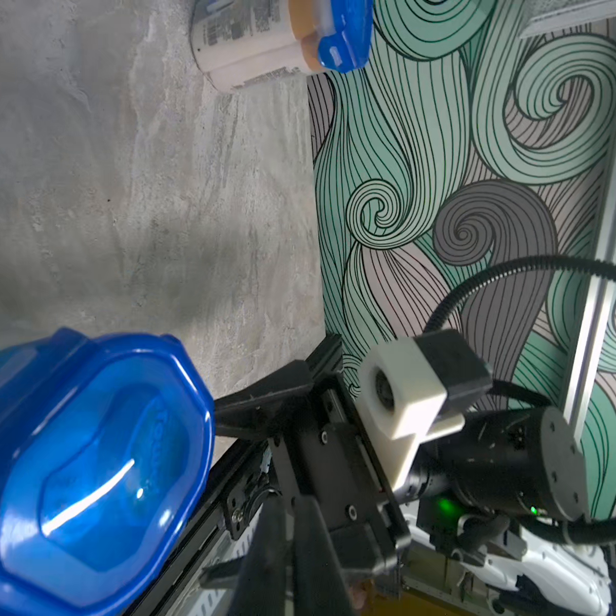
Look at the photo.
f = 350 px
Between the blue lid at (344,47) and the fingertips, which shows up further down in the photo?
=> The fingertips.
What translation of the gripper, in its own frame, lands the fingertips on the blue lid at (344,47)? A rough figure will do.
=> 0.04 metres right, 0.14 metres up and 0.25 metres forward.
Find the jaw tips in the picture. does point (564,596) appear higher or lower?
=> Lower.
